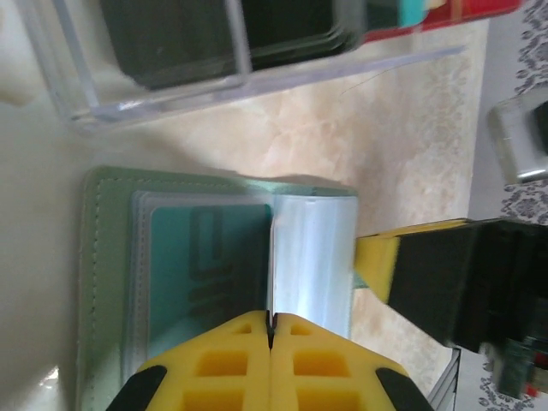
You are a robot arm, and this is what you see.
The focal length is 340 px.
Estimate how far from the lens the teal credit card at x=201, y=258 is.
The distance between the camera and the teal credit card at x=201, y=258 comes out to 11.4cm.
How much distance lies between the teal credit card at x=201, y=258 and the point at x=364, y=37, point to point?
The distance from the teal credit card at x=201, y=258 to the point at x=364, y=37 is 8.1cm.
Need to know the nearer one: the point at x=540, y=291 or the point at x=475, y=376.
From the camera's viewpoint, the closer of the point at x=540, y=291 and the point at x=475, y=376 is the point at x=540, y=291.
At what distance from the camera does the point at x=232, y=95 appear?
The depth of the point at x=232, y=95 is 12.3cm.
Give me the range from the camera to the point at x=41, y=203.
By my estimate, the point at x=41, y=203 is 8.0cm from the camera.
